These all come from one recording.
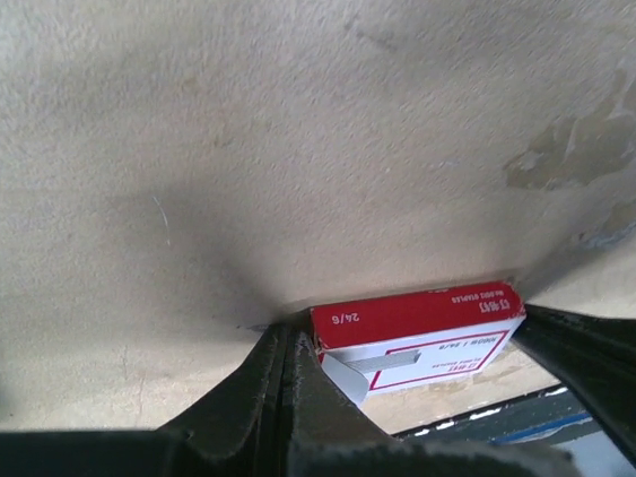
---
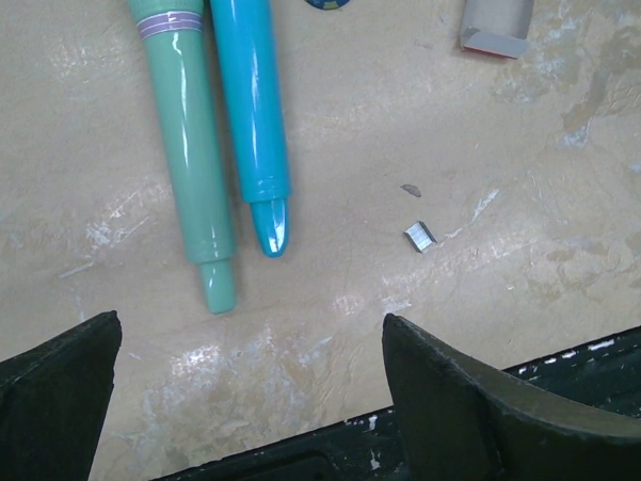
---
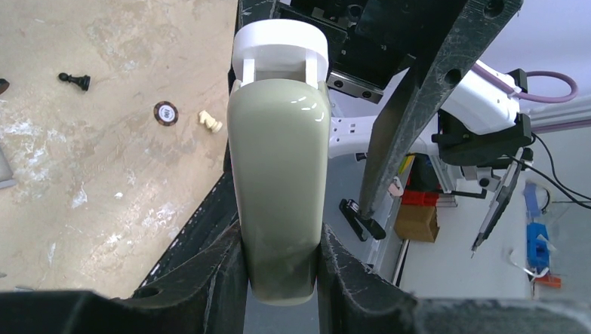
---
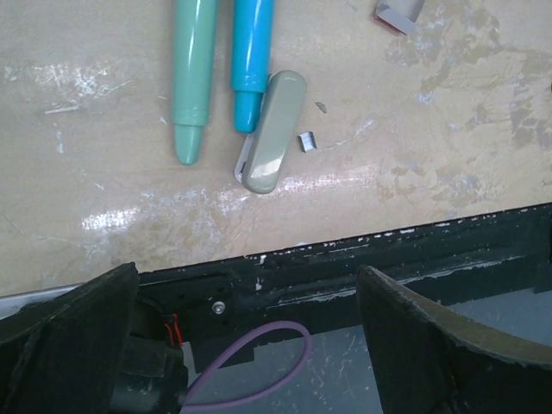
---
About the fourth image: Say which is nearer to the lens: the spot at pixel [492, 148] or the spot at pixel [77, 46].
the spot at pixel [77, 46]
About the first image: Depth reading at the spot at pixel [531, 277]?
163 millimeters
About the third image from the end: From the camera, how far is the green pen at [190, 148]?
258 millimeters
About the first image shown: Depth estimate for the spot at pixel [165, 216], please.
101 millimeters
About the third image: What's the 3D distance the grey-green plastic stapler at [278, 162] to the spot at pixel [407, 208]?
3003 millimeters
